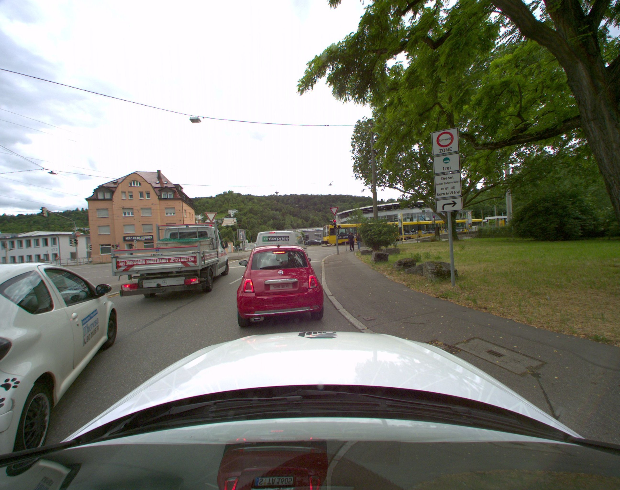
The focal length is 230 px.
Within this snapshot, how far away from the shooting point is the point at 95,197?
4332cm

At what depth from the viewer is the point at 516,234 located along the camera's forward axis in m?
22.0

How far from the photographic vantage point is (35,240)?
162ft

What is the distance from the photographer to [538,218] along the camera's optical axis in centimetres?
1927

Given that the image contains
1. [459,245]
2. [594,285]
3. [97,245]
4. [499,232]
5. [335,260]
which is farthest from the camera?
[97,245]

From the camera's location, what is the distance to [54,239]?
49.7 meters

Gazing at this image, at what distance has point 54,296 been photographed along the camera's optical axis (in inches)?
87.3

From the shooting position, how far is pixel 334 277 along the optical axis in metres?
8.62

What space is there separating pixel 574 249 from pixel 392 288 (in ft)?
35.8

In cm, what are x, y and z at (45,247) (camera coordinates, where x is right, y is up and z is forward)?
(-5711, -73, 4927)

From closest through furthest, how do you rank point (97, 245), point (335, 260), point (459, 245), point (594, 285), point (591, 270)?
point (594, 285) < point (591, 270) < point (335, 260) < point (459, 245) < point (97, 245)

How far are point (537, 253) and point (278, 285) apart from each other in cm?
1144

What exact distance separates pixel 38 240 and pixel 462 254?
7717 cm

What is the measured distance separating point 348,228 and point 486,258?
30816 millimetres

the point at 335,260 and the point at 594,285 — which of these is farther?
the point at 335,260

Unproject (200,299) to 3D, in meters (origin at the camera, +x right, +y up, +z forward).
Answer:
(-3.21, -1.55, 6.51)

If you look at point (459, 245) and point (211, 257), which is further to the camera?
point (459, 245)

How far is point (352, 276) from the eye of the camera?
860 cm

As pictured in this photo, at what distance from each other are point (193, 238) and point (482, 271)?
9887 millimetres

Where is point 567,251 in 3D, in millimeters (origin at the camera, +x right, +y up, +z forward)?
(11206, -350, 10278)

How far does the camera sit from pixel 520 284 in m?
5.23

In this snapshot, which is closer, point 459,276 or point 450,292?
point 450,292

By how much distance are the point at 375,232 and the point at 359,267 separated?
313 inches
